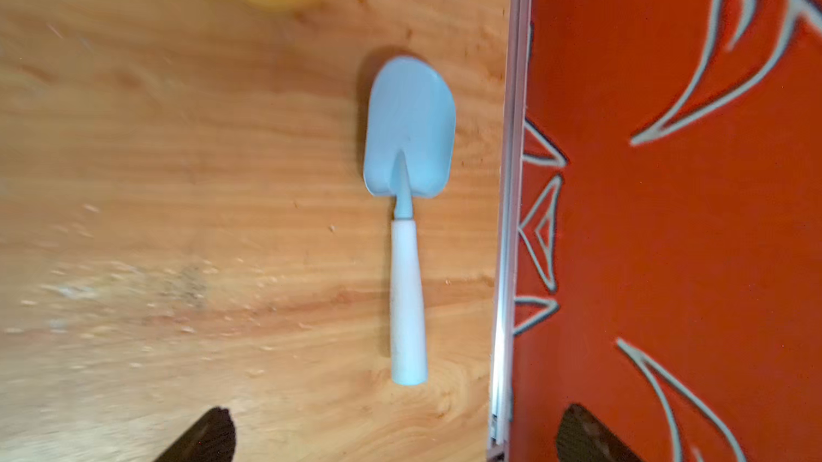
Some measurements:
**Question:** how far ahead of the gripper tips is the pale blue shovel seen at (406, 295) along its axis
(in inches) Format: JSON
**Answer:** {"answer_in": 5.4}

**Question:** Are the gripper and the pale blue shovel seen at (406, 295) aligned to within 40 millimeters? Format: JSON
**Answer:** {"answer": false}

